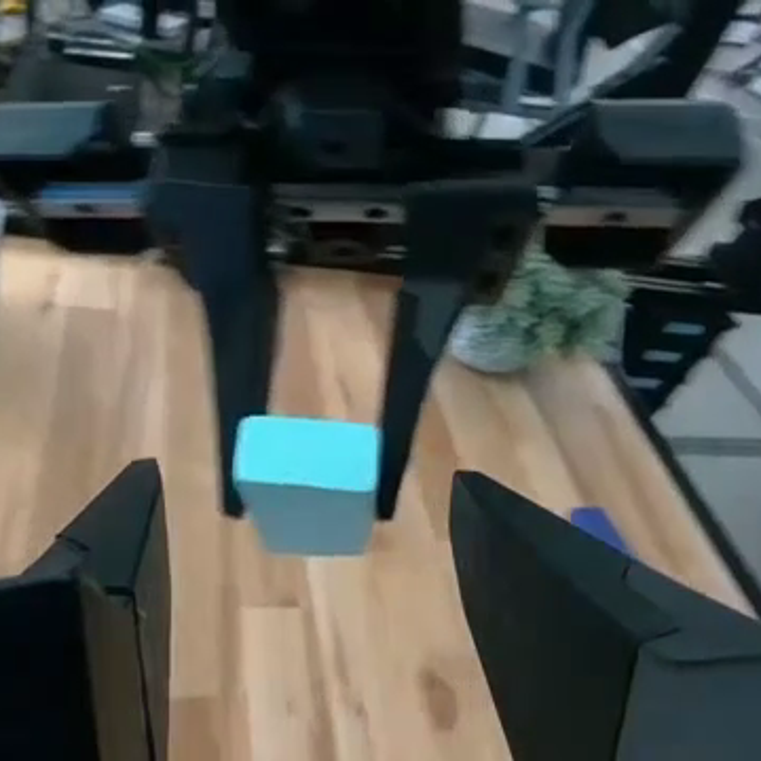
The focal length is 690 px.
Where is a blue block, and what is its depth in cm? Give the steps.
Position in the image: (307, 461)
Edges: (232, 481), (375, 492)
Size in the image = √((375 − 232)² + (492 − 481)²) = 143 px
Actual size ≈ 2.9 cm
Depth = focal length × actual size / size in the image = 690 × 2.9 / 143 = 14.0 cm
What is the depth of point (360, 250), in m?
0.20
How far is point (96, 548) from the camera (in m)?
0.07
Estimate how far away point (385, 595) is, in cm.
42.2
